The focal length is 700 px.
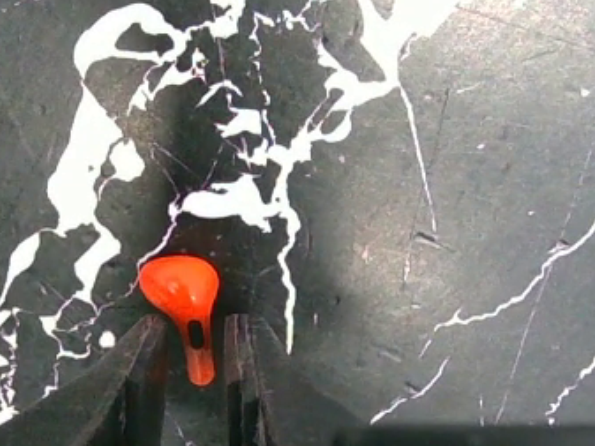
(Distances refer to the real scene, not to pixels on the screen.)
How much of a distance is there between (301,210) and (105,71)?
0.049 m

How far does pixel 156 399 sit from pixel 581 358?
0.315 ft

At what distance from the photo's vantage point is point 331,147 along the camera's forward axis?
0.142 meters

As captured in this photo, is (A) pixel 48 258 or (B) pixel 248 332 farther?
(A) pixel 48 258

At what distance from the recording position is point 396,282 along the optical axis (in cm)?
15.3

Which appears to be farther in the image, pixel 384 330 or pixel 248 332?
pixel 384 330

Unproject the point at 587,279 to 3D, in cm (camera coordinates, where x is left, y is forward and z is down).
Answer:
(-6.2, 15.4, 1.2)

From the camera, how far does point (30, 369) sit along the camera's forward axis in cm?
16.0

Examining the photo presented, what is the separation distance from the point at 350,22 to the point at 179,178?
4.6 centimetres

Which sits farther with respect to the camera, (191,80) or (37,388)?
(37,388)

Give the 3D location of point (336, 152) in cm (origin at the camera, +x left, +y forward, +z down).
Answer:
(-0.8, 14.3, -1.4)

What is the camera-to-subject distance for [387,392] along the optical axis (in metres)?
0.163

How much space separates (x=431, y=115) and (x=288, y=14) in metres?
0.034

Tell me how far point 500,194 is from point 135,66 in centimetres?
7.8

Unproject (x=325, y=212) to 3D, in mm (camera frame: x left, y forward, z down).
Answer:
(-6, 147, -2)

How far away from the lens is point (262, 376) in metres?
0.103

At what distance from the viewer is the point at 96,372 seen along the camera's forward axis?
0.103m

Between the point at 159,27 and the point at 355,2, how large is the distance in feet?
0.122

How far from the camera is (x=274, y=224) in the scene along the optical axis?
0.148 meters

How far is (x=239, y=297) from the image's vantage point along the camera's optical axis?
0.154 meters

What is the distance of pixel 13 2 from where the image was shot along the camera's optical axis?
0.130 m
